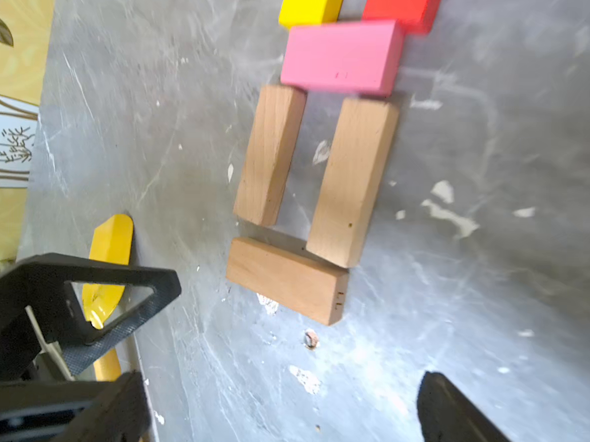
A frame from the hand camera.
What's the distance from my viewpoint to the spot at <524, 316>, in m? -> ~0.138 meters
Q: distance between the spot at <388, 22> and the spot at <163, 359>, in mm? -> ~265 millimeters
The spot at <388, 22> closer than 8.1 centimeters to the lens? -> no
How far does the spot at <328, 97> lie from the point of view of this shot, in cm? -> ~18.4 centimeters
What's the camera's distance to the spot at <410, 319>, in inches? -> ~6.4 inches
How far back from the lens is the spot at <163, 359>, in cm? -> ~26.8 centimeters
